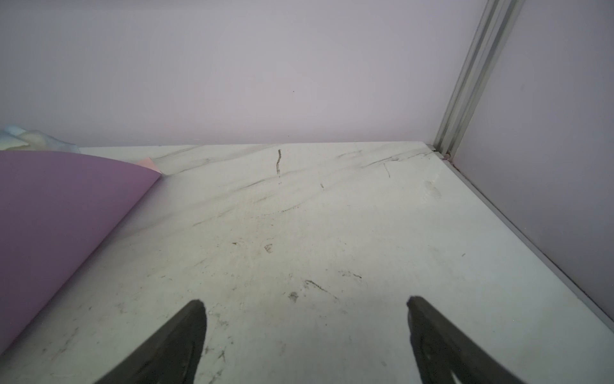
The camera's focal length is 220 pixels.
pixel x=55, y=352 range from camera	15.7 cm
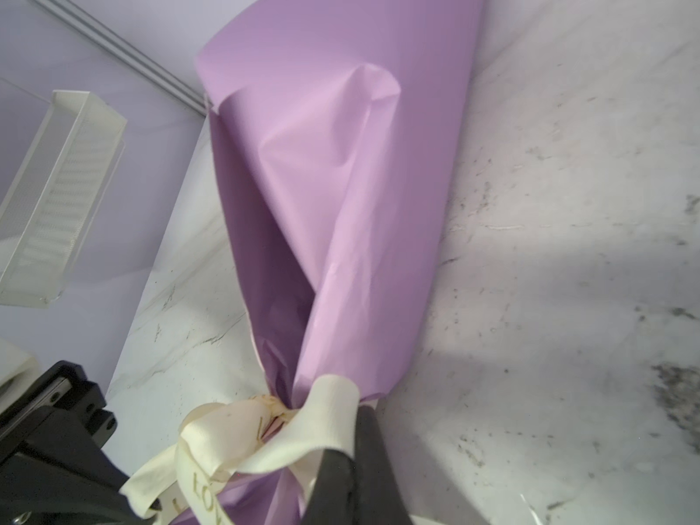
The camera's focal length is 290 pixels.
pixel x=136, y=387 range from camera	47.7 cm
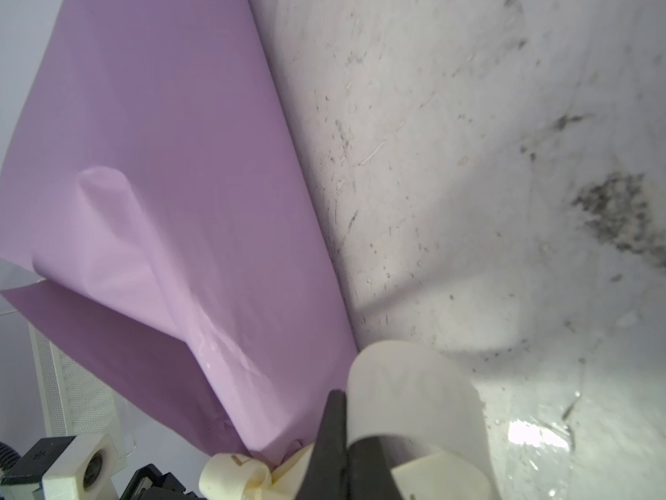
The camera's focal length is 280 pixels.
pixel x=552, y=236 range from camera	8.6 cm
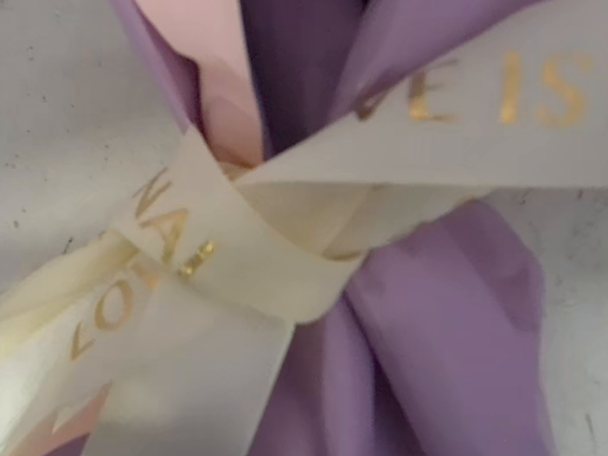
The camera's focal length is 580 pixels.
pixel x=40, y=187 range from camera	19.3 cm
